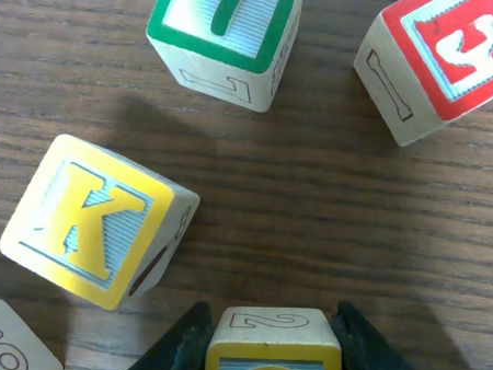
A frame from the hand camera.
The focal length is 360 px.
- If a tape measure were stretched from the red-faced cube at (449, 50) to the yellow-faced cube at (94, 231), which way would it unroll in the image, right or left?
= left
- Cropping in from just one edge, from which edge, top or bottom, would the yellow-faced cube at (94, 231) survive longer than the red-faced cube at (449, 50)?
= top
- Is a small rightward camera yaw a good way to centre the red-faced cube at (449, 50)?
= yes
